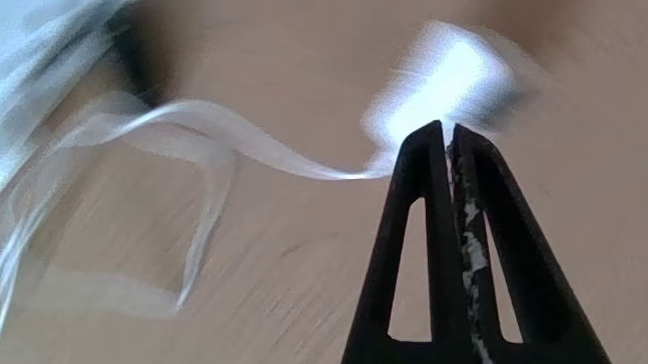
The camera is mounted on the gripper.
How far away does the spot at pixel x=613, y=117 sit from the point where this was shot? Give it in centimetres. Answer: 27.1 cm
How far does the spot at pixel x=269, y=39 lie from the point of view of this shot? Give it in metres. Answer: 0.348 m
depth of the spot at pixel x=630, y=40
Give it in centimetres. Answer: 27.0 cm
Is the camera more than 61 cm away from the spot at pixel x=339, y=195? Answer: no
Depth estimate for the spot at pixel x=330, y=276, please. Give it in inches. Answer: 12.7 in
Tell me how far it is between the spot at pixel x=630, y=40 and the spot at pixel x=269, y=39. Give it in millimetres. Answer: 179 mm
